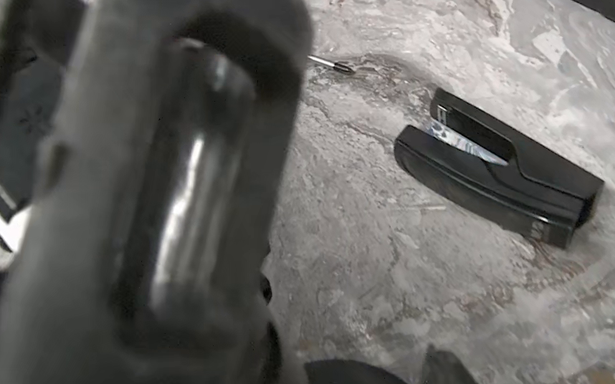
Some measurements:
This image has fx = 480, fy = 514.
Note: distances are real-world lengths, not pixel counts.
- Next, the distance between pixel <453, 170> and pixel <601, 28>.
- 18.4 centimeters.
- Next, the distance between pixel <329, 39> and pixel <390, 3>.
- 6.6 centimeters.
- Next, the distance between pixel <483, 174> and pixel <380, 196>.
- 6.4 centimeters.
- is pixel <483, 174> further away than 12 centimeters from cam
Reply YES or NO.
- YES.
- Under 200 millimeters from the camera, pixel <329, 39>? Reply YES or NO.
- NO.
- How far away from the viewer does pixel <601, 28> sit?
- 34.4 centimeters.
